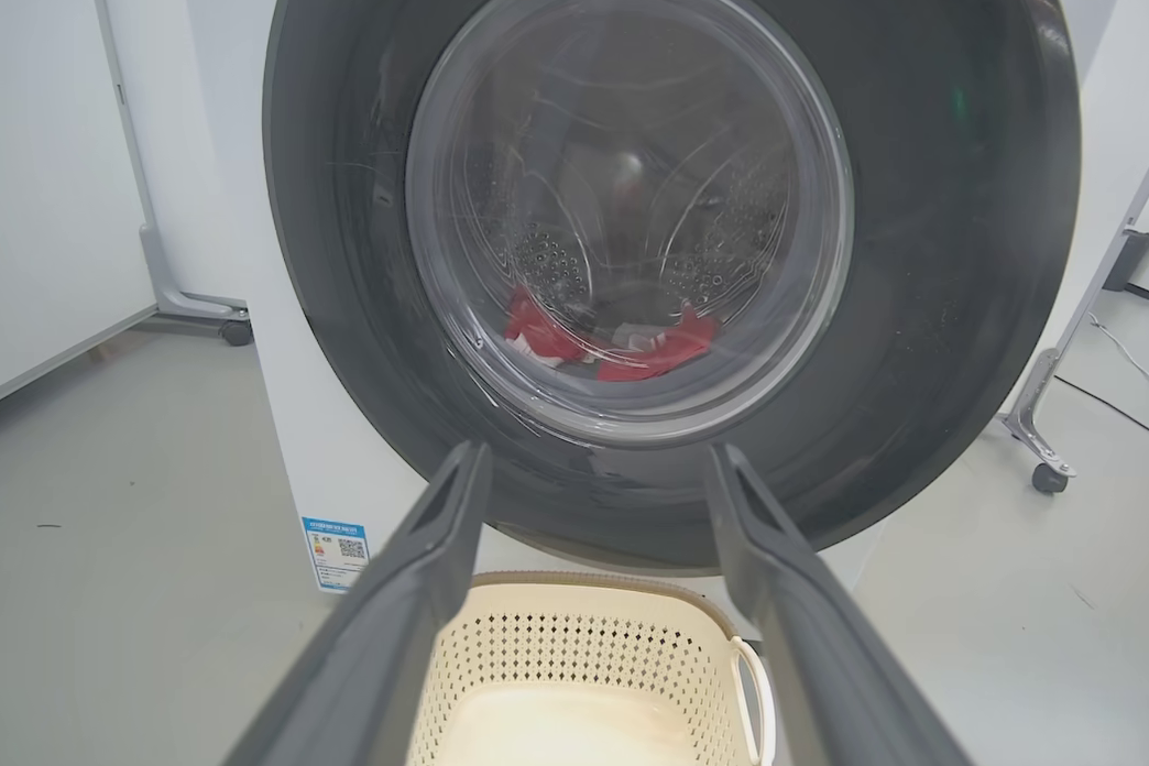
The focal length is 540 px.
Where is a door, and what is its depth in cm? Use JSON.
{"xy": [959, 260], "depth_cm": 31.6}
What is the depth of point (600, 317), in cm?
46.8
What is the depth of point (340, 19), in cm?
29.7
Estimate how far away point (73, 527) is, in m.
0.614
